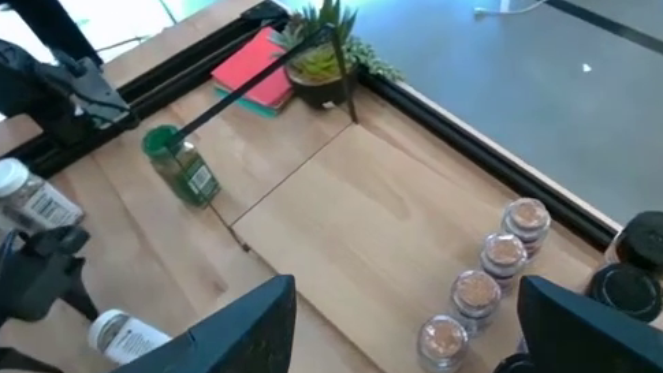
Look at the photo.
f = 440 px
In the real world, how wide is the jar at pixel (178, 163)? 5.1 cm
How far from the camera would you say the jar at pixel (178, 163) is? 49.5 cm
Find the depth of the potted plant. 57.4 cm
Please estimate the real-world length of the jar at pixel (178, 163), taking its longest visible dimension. 10.8 cm
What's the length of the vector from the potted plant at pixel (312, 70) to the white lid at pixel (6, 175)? 37.2 cm
